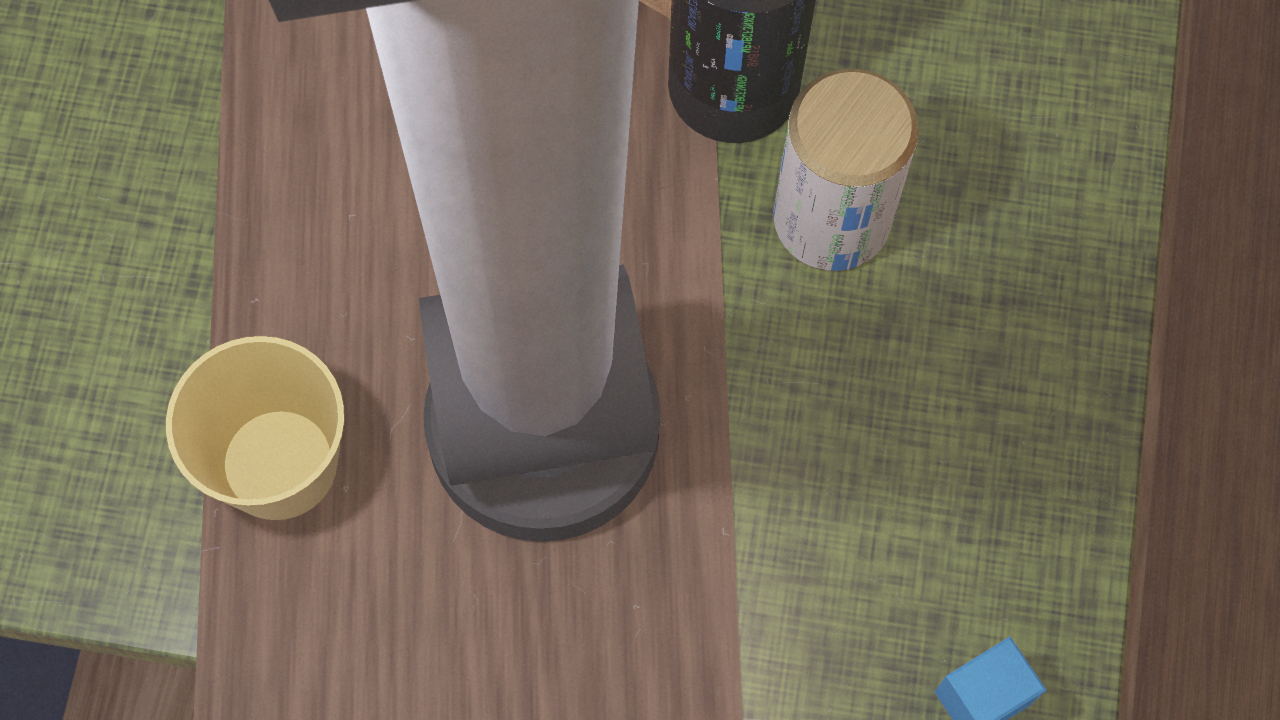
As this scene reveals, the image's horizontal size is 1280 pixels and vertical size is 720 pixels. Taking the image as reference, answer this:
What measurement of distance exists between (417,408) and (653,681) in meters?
0.196

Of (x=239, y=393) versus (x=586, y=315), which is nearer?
(x=586, y=315)

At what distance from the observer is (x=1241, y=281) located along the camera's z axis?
184.7 cm

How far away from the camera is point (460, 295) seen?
0.766m

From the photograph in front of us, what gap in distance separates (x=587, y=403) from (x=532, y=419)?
3.0 centimetres

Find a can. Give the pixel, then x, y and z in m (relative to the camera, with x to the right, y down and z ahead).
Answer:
(843, 168), at (0.102, -0.096, 1.042)

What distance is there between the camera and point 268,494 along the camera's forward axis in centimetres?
110.3

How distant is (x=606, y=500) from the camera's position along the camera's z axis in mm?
1072

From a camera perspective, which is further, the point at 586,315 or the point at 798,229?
the point at 798,229

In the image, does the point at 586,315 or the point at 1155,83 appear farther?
the point at 1155,83

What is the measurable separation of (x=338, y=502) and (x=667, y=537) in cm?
17.6

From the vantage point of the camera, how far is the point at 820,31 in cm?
120.5

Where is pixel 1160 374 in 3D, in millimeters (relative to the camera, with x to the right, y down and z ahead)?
(534, 15, 2129)

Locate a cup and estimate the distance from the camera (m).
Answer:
[258, 426], 1.115 m

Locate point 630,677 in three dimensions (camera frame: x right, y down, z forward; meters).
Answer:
(-0.005, 0.165, 1.075)

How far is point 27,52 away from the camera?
119.7cm

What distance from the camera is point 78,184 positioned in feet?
3.836

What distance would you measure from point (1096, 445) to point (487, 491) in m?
0.330

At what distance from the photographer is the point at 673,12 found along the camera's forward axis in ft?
3.595
